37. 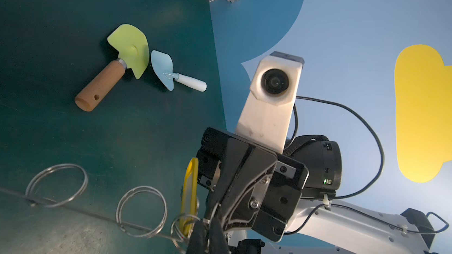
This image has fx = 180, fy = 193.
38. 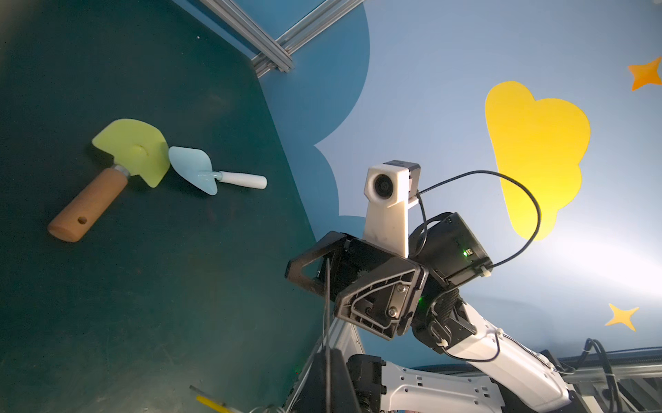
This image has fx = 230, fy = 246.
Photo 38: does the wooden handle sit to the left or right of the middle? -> left
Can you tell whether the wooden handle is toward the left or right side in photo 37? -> left
